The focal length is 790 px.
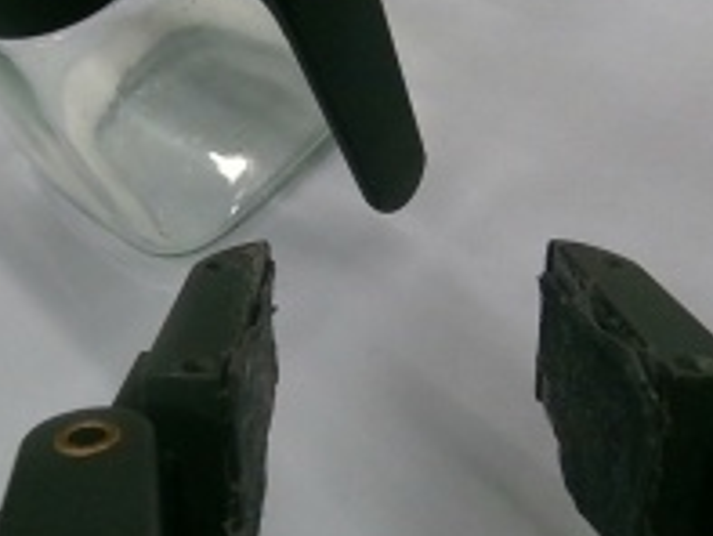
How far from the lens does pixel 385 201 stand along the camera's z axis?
0.144 meters

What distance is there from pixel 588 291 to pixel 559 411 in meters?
0.016

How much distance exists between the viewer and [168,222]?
0.180 meters

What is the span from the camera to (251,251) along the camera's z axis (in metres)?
0.100

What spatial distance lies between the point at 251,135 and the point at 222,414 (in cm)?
12.9

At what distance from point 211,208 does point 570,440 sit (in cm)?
11.1

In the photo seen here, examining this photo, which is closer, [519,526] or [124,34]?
[519,526]

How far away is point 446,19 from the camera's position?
200 millimetres

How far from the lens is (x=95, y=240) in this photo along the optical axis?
182mm

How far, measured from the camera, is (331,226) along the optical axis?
6.75 inches

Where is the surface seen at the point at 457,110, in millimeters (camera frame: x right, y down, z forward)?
(23, -37, 183)

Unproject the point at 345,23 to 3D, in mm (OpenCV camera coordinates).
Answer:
(-2, -37, 118)

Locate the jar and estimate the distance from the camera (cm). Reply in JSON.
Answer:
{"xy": [121, 99], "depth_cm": 20.7}

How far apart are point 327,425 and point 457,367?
0.027m

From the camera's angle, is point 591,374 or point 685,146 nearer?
point 591,374

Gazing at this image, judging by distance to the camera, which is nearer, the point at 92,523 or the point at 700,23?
the point at 92,523

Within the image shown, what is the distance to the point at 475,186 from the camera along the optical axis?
17.0 cm

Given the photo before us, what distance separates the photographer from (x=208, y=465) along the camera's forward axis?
71mm
